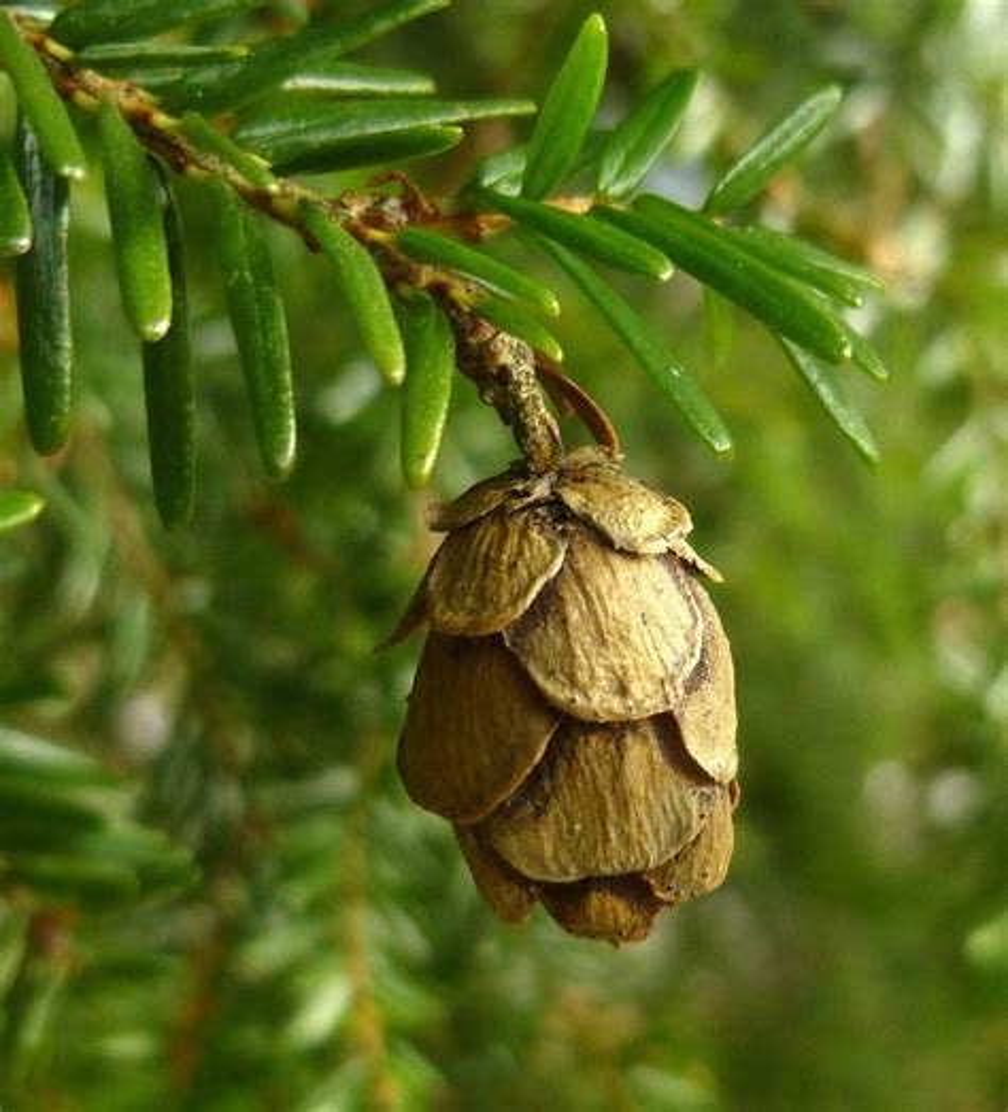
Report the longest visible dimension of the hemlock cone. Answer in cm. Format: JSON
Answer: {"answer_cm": 1.9}
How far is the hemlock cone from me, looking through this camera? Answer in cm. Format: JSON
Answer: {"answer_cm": 10.1}
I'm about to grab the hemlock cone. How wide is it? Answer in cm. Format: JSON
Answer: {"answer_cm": 1.3}
